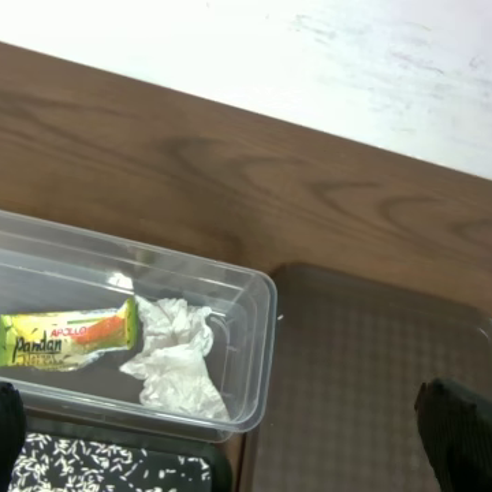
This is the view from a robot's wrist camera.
Operator: What's the z-distance of the yellow-green wrapper @ (45, 340) from the camera? In mm, please.
Robot: about 411 mm
Operator: The distance from the gripper fingertips to the white napkin @ (179, 390) is what? In mm, please.
Robot: about 318 mm
Operator: which way to nudge the arm for the yellow-green wrapper @ (45, 340), left or right
Robot: left
